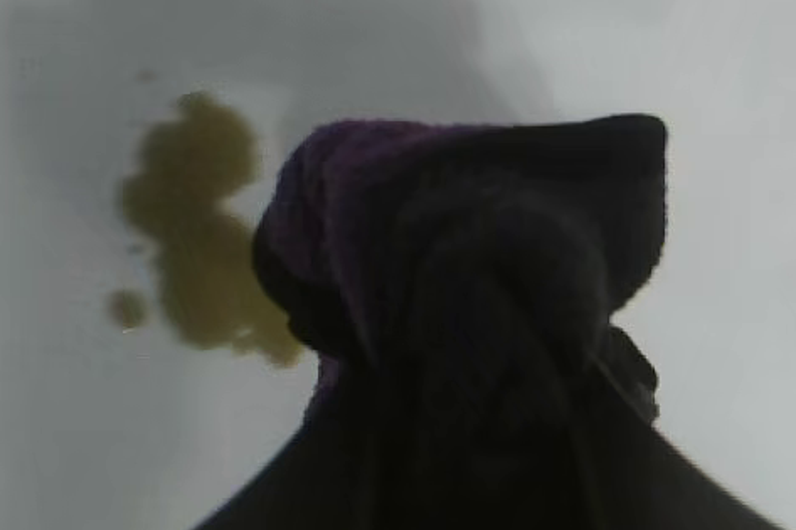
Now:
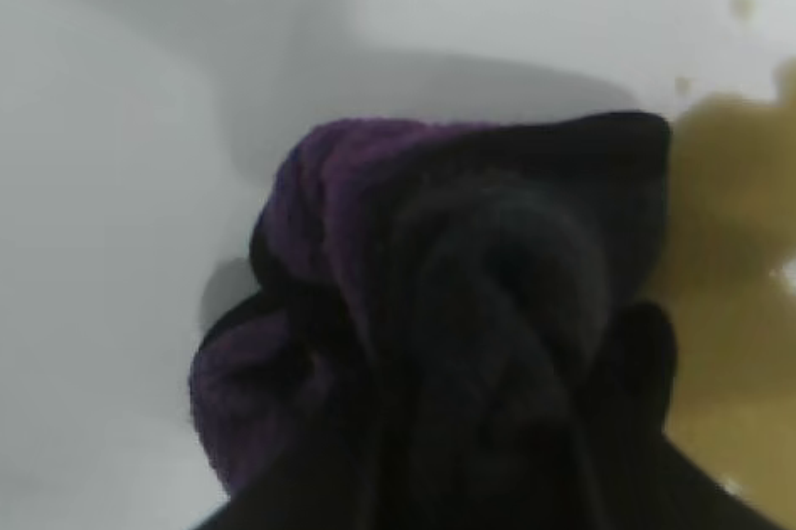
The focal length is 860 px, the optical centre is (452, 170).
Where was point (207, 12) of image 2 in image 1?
out of view
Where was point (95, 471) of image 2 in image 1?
out of view
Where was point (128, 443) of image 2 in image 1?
out of view
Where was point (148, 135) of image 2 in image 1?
out of view
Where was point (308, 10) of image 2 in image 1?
out of view
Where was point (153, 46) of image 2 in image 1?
out of view
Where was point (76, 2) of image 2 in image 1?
out of view
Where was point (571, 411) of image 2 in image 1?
on the gripper
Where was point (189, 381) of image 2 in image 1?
out of view
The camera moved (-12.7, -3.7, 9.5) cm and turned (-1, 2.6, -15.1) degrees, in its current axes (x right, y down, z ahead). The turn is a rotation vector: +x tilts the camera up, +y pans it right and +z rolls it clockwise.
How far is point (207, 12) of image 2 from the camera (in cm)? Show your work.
In image 1: out of view, so can't triangulate
Depth ~ 12.7 cm
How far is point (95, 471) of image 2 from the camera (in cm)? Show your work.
In image 1: out of view, so can't triangulate
Depth ~ 14.2 cm
